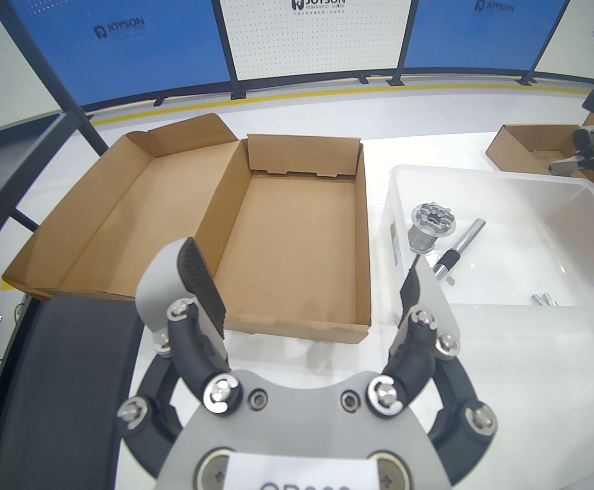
Is the surface at (427, 391) at less than 0.4 m from the camera?
Answer: Yes
How do the surface at (245, 296) and the surface at (333, 41) compare, which is closer to the camera?
Answer: surface at (245, 296)
The surface at (302, 258): more than 0.82 m from the lens or not?
Answer: No
If I'm looking through this camera, how far away is the surface at (115, 51) (meters)? Round it.
Answer: 1.26
Compute the depth difference, the surface at (126, 58) minus the surface at (266, 308). Give it in meters. Round it.
Answer: 1.01
What is the direct line distance between the surface at (302, 258) and the surface at (427, 391) (meters)? Round it.
Answer: 0.22
